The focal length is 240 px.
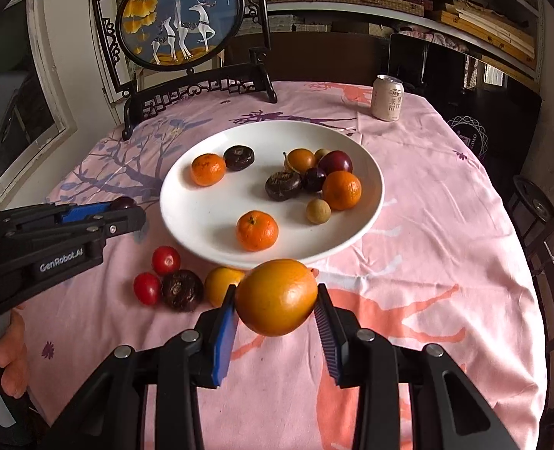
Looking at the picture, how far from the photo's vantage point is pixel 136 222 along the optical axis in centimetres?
15.7

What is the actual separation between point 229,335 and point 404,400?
0.149 m

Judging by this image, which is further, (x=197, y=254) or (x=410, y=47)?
(x=410, y=47)

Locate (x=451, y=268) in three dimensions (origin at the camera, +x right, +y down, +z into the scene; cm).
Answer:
(17.7, 4.3, 19.0)

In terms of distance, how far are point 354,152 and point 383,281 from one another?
6.78 inches

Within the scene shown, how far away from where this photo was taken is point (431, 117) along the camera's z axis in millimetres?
420

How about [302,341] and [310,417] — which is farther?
[302,341]

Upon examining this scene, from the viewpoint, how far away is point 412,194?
0.264m

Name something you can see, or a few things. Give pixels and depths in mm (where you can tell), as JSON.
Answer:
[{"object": "orange fruit", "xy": [222, 284]}, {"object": "dark fruit", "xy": [181, 290], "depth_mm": 187}, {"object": "drink can", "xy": [388, 97], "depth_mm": 376}, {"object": "plate", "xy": [190, 226], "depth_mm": 237}, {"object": "plum", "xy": [125, 202], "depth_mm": 166}, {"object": "pink patterned cloth", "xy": [436, 249], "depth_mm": 207}]

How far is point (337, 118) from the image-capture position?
412 millimetres

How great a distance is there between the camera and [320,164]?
0.865ft

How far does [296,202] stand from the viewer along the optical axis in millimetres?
261

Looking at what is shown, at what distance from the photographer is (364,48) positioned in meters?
0.826

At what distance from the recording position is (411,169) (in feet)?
0.977

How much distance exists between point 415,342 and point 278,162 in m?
0.266

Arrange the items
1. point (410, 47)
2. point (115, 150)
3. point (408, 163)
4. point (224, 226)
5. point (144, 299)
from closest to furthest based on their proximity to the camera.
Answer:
1. point (144, 299)
2. point (224, 226)
3. point (408, 163)
4. point (115, 150)
5. point (410, 47)

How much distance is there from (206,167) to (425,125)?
17.26 inches

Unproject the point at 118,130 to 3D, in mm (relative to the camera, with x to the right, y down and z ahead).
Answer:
(-436, -263, 508)
